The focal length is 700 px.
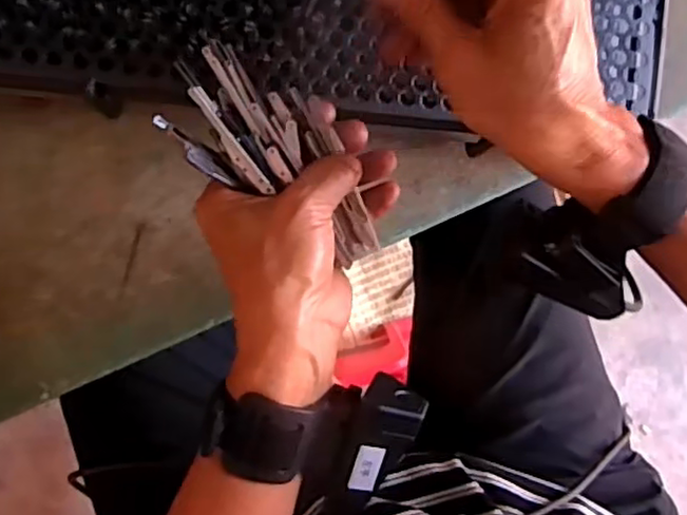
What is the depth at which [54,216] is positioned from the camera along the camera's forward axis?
41.8cm

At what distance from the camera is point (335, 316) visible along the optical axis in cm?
31.8

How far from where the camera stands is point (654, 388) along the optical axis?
3.506 feet

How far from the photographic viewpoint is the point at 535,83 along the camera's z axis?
0.265 m

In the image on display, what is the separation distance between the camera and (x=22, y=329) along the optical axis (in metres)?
0.413

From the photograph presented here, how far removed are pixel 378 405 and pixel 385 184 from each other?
116mm

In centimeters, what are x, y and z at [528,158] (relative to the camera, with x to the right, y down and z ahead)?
(7.6, -4.1, 28.3)

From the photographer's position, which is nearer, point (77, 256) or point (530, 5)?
point (530, 5)

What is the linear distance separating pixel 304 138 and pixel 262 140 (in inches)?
1.17

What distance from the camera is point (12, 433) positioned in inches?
37.94

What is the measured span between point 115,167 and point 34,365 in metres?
0.126

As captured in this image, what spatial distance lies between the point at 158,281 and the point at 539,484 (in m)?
0.274

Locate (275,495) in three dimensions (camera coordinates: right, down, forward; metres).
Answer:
(-0.031, 0.108, 0.317)

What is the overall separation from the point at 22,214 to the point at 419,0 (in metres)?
0.266

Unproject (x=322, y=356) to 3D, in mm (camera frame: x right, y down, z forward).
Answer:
(-9, 44, 312)

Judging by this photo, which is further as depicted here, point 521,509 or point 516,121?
point 521,509

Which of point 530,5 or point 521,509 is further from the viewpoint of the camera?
point 521,509

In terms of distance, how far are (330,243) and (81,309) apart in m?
0.189

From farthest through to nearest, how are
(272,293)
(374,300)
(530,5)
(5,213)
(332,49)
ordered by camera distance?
(374,300) → (5,213) → (332,49) → (272,293) → (530,5)

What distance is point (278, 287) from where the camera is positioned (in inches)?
11.55

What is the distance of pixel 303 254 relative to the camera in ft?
0.978

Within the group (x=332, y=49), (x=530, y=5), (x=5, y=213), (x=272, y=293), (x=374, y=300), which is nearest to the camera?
(x=530, y=5)

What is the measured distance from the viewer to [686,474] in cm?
109.3
